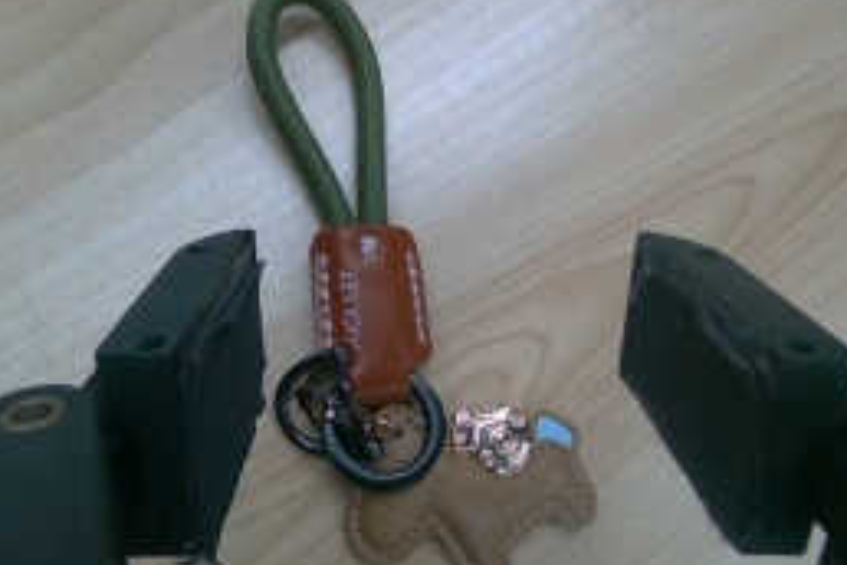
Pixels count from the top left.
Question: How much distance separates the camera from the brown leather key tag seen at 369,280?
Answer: approximately 16.1 centimetres

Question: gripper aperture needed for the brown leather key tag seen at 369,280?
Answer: approximately 2.5 centimetres

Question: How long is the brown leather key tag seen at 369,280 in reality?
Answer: approximately 4.1 centimetres

